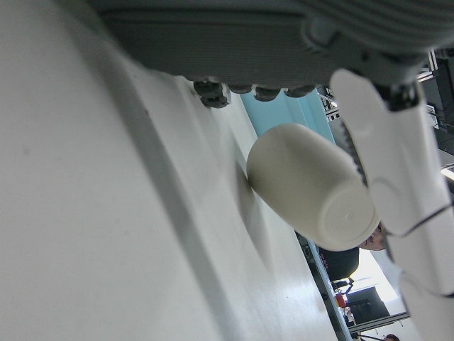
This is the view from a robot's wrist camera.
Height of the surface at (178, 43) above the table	26 mm
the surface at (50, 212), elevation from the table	0 mm
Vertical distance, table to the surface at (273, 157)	31 mm
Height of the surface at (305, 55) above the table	59 mm
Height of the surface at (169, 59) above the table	20 mm
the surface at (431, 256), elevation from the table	78 mm
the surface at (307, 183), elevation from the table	48 mm
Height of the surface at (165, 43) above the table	22 mm
